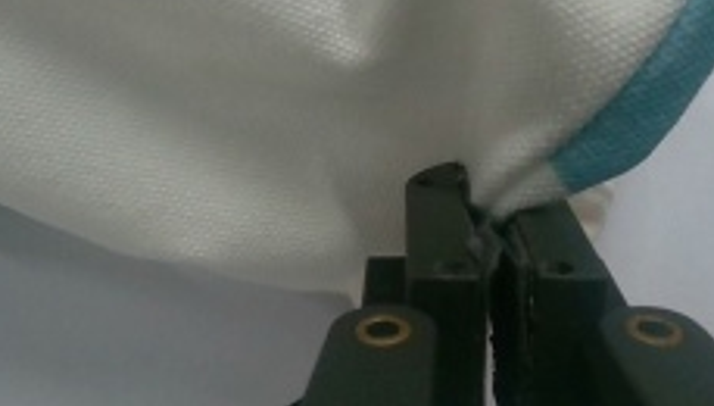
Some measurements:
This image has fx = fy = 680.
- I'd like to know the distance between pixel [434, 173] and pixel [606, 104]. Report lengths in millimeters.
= 31
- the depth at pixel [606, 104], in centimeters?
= 8.5
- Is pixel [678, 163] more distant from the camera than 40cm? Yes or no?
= no
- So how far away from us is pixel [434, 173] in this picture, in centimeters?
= 10.7
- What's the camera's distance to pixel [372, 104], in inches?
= 4.1
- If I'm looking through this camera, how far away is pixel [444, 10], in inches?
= 3.5
